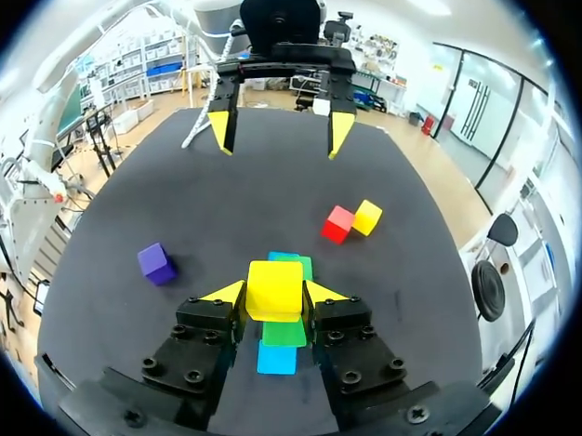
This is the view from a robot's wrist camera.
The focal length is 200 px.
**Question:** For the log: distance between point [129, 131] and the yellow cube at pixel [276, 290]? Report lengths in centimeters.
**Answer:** 305.9 cm.

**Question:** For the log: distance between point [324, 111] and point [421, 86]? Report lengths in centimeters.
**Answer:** 333.0 cm.

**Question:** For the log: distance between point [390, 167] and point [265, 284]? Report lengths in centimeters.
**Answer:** 40.6 cm.

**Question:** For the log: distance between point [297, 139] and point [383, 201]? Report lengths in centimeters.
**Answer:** 22.0 cm.

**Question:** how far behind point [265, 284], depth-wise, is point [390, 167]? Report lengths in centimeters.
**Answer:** 29.4 cm.

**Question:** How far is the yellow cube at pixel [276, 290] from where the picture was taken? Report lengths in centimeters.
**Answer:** 9.5 cm.

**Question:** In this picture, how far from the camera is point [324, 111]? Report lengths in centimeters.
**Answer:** 205.7 cm.

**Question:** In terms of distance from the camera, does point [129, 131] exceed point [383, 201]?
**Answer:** Yes.

